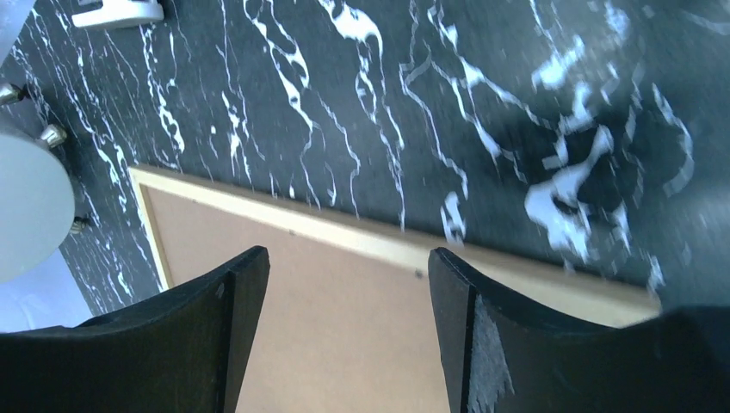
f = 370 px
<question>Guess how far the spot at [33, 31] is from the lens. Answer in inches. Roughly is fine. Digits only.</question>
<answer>17</answer>
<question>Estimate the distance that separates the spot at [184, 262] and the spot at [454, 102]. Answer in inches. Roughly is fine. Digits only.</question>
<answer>14</answer>
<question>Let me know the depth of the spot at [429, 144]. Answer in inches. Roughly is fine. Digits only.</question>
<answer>8</answer>
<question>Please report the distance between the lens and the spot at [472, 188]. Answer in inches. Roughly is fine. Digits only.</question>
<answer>7</answer>
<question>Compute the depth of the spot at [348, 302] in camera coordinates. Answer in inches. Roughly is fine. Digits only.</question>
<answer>11</answer>
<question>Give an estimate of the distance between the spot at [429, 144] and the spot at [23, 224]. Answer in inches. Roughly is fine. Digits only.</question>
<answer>22</answer>
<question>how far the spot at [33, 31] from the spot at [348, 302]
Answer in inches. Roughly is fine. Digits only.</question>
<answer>19</answer>
